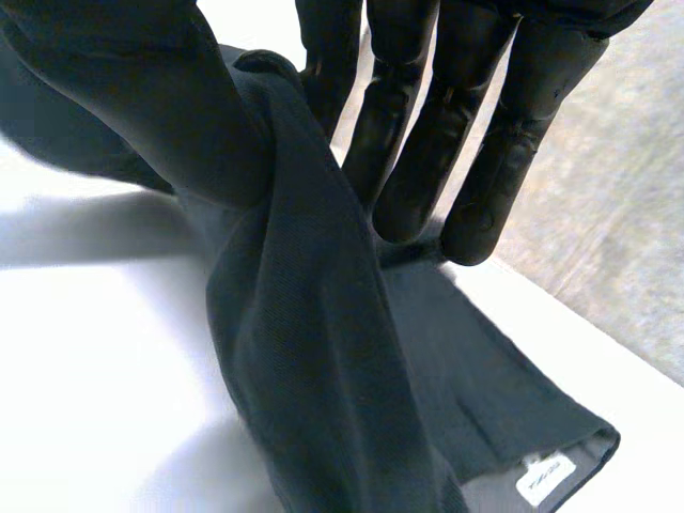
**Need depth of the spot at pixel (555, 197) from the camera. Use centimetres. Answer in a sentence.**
The spot at pixel (555, 197) appears at a camera distance of 64.9 cm.

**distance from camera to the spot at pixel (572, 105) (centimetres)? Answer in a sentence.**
Seen from the camera, the spot at pixel (572, 105) lies at a depth of 62.2 cm.

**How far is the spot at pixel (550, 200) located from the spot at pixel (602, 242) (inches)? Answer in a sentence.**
The distance of the spot at pixel (550, 200) from the spot at pixel (602, 242) is about 3.8 in.

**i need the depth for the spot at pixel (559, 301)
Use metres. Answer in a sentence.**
The distance from the camera to the spot at pixel (559, 301) is 0.657 m.

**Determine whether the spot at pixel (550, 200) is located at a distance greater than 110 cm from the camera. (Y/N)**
N.

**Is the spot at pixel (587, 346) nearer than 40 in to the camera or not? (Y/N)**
Y.

